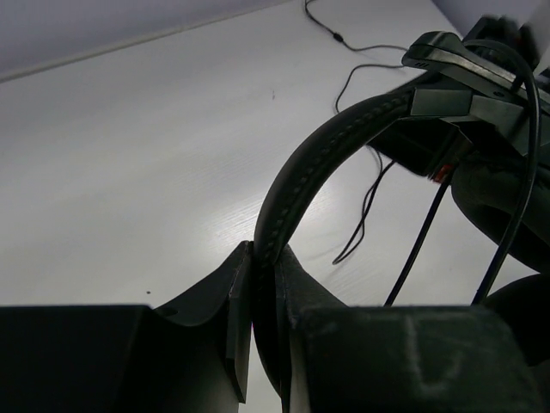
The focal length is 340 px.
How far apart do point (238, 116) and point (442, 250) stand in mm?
394

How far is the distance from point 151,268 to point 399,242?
0.368 m

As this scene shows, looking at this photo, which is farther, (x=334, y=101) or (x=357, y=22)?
(x=357, y=22)

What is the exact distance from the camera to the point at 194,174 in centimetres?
51.4

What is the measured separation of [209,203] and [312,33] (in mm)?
406

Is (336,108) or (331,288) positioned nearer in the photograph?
(331,288)

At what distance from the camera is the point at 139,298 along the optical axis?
0.441 meters

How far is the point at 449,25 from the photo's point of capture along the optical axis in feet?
2.348

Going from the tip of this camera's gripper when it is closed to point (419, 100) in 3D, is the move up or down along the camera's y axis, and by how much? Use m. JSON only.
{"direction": "up", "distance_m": 0.055}

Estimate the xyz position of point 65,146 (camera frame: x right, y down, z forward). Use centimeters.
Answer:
(-31.8, -9.7, 50.0)

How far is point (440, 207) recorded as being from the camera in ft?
1.821

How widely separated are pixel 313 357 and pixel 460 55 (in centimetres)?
13.5

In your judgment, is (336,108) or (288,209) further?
(336,108)

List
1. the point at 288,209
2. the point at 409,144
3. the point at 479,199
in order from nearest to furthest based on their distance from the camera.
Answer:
the point at 288,209 < the point at 479,199 < the point at 409,144

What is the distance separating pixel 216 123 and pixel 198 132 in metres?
0.032

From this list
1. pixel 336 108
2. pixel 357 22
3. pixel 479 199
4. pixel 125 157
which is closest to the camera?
pixel 479 199

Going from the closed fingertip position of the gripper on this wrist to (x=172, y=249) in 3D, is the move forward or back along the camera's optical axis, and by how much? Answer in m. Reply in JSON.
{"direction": "forward", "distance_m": 0.320}

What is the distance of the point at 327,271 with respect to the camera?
491mm

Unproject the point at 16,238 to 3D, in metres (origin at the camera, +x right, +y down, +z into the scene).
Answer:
(-0.349, 0.037, 0.445)

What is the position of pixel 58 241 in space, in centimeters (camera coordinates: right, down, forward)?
(-29.7, 4.1, 45.1)

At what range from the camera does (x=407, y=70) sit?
0.652m

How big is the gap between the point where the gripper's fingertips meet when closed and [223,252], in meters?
0.339

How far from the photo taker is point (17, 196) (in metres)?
0.464

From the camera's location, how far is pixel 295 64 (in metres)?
0.617

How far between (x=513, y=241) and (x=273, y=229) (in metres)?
0.113

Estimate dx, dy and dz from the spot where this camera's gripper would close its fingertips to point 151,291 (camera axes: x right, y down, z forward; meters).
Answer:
(-0.162, 0.090, 0.297)

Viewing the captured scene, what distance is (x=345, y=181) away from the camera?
0.546 m
